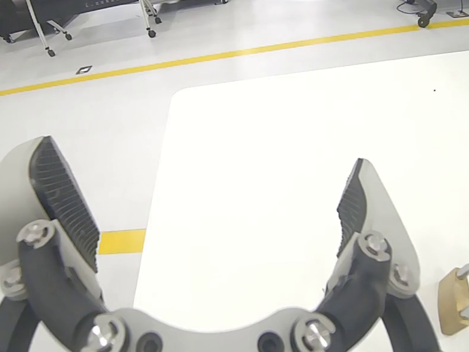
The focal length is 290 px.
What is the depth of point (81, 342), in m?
0.061
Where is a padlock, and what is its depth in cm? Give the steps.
Position in the image: (457, 306)
Edge pixels: (462, 267), (462, 329)
Apparent size = 329 - 267 = 62 px
Physical size: about 4.6 cm
Distance = focal length * physical size / apparent size = 290 * 4.6 / 62 = 21.5 cm
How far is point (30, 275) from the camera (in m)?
0.072
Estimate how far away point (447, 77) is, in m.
0.428
